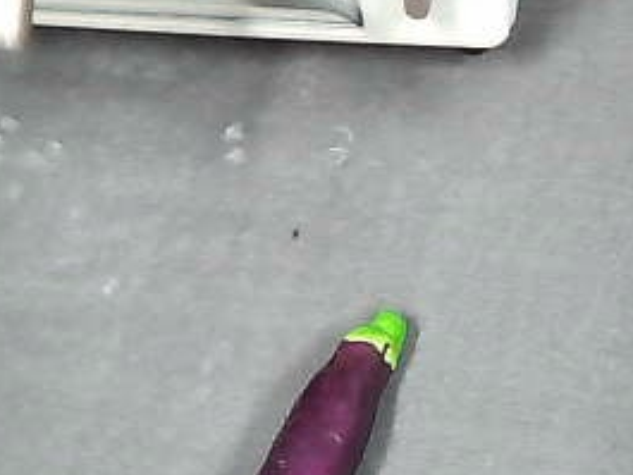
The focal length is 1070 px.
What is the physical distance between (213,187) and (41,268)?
87 mm

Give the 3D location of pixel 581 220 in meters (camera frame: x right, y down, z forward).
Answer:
(0.110, -0.006, 0.457)

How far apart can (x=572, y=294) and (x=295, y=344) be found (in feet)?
0.371

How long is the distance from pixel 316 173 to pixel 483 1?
0.102 m

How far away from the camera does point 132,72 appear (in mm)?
547

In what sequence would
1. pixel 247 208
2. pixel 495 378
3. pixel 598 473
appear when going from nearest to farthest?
1. pixel 598 473
2. pixel 495 378
3. pixel 247 208

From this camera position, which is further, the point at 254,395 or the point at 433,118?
the point at 433,118

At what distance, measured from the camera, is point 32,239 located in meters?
0.497

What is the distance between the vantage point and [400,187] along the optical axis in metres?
0.481

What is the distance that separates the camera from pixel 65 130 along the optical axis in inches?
20.99

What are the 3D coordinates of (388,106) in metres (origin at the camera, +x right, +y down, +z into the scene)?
(0.033, -0.060, 0.508)

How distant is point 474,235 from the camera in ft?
1.513

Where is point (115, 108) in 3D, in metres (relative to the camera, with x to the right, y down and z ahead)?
(-0.099, -0.064, 0.535)

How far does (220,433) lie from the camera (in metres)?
0.427

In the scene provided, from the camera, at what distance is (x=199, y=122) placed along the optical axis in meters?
0.521

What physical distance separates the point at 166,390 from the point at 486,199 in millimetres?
160

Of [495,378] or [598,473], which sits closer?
[598,473]

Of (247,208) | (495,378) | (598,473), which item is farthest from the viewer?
(247,208)

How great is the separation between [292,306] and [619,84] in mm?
177

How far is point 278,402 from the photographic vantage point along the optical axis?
1.413 feet

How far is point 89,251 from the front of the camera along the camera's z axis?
488mm

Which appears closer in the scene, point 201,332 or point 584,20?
point 201,332

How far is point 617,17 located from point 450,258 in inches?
5.86
